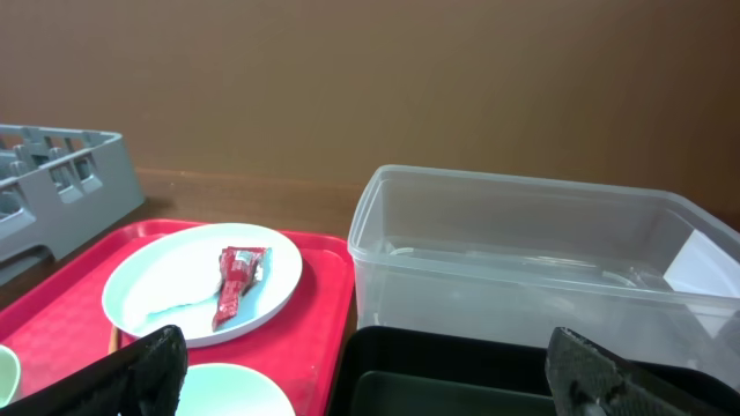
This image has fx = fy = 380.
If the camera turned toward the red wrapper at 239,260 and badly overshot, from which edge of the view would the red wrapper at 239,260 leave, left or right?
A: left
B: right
B
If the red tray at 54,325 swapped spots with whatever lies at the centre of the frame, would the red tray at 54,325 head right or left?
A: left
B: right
B
